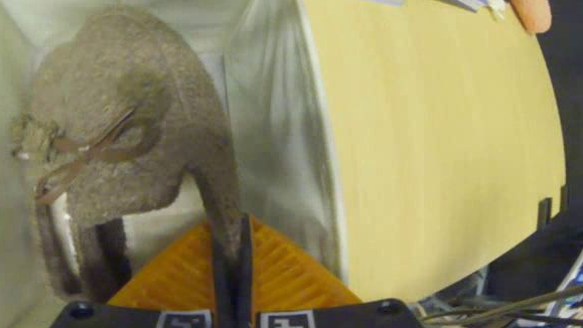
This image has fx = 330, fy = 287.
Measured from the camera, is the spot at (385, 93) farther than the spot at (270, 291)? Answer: yep
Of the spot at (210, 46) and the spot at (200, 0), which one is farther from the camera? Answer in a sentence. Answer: The spot at (210, 46), it's more distant.
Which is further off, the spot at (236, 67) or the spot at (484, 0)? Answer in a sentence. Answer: The spot at (484, 0) is more distant.
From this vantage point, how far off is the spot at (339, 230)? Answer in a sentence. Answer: It's 14.8 cm away.
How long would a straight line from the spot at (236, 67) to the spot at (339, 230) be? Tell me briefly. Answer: ~17.7 cm
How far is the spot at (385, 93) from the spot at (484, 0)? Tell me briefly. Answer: About 39.4 cm, straight-line.
